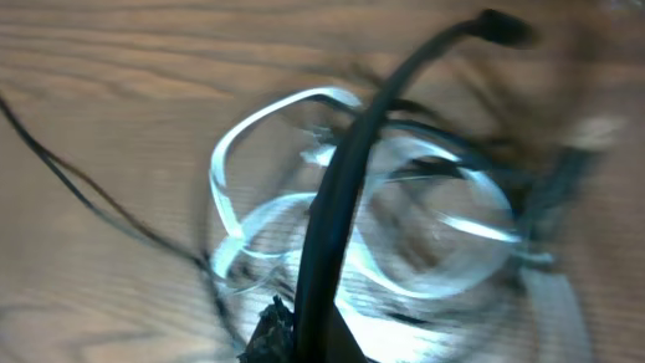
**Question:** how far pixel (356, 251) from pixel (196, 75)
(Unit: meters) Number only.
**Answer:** 0.158

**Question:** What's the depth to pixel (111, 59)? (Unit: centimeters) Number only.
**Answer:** 28.6

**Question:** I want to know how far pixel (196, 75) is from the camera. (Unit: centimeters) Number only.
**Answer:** 26.9

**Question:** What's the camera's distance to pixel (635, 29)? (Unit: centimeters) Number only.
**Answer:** 20.4

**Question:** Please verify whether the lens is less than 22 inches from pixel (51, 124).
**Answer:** yes

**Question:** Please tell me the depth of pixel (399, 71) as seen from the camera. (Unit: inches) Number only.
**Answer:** 9.2

